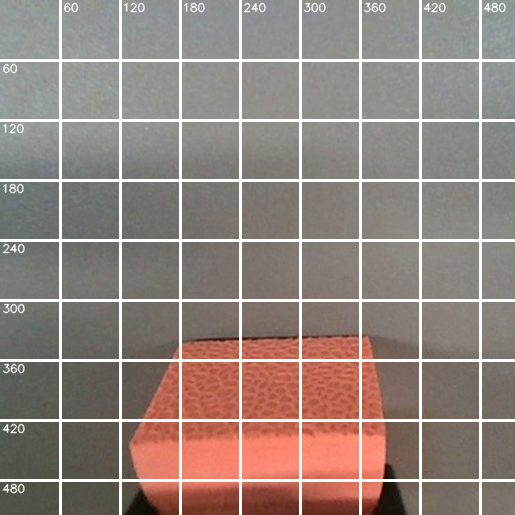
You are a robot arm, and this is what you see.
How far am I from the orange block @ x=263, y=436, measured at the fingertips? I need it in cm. Around 4.3 cm.
